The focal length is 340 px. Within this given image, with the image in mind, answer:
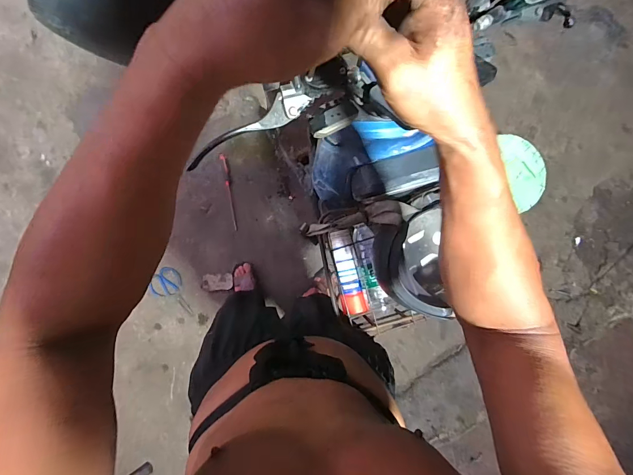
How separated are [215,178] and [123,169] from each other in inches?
49.65

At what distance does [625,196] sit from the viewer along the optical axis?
1427 mm

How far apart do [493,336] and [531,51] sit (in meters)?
1.731

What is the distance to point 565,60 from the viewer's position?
155.6cm

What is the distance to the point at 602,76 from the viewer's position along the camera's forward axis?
1.479 meters

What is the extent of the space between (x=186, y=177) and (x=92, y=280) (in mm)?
1262

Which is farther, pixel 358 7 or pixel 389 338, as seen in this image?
pixel 389 338

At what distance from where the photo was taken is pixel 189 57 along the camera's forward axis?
0.155 meters

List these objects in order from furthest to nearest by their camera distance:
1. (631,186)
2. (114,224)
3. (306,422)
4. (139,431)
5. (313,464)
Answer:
(631,186) > (139,431) > (306,422) > (313,464) > (114,224)

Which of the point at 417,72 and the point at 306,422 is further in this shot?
the point at 306,422

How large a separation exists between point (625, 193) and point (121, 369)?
2.142 metres

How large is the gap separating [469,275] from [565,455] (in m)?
0.136

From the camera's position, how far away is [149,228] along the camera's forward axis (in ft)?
0.759

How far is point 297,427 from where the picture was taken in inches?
12.80

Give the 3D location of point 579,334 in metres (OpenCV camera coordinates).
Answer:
(1.040, 0.384, 1.358)

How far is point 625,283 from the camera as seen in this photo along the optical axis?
1.372 metres

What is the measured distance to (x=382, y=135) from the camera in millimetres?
557

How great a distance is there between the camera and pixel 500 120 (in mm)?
1627

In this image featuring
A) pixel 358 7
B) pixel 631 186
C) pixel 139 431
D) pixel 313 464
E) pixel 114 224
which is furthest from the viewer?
pixel 631 186

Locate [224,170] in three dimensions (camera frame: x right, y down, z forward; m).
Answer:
(-0.367, -0.266, 1.362)

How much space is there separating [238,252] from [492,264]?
3.963 ft

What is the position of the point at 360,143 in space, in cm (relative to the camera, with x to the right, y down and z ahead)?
(7.3, -15.6, 56.9)

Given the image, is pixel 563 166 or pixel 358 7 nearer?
pixel 358 7
